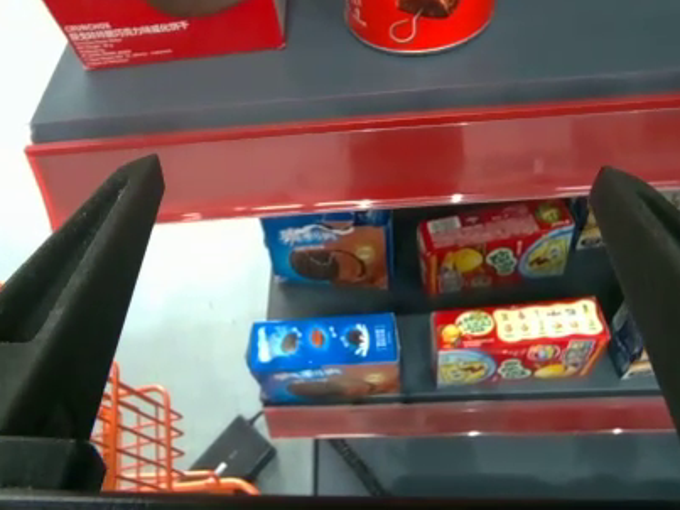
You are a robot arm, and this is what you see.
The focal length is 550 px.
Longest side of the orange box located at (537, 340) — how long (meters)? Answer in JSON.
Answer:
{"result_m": 0.153}
